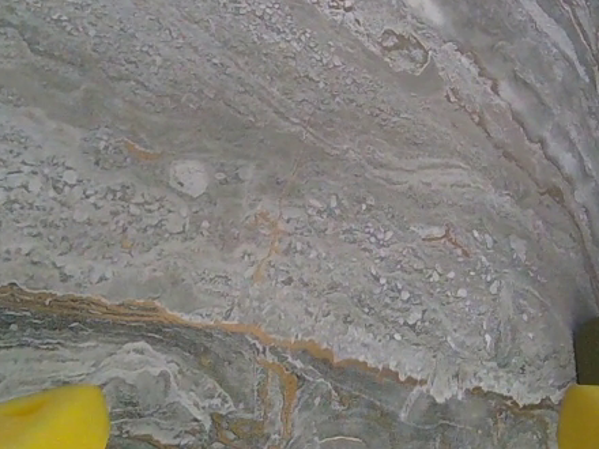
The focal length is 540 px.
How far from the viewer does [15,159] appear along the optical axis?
0.128 metres

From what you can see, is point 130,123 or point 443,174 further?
point 443,174

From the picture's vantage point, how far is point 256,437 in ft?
0.465

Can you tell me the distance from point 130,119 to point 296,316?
0.229ft

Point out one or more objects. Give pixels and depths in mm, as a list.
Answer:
- table [223, 161]: 151 mm

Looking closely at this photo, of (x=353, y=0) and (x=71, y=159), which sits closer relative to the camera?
(x=71, y=159)

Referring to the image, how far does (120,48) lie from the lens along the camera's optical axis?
0.469 feet

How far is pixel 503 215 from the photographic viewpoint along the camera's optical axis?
0.197m

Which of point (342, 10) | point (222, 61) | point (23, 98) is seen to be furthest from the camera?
point (342, 10)

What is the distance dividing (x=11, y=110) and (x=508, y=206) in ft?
0.541

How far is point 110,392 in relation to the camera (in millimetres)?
128

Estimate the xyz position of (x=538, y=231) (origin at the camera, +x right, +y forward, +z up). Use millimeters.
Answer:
(94, 205, -3)

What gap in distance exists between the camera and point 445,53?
0.198 m

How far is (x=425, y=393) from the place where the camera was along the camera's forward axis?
168 millimetres

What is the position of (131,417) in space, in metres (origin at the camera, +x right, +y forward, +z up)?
(-0.040, 0.129, -0.046)

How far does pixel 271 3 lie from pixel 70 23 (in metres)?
0.060

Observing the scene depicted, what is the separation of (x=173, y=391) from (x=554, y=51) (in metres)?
0.210

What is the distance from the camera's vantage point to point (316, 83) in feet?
0.555
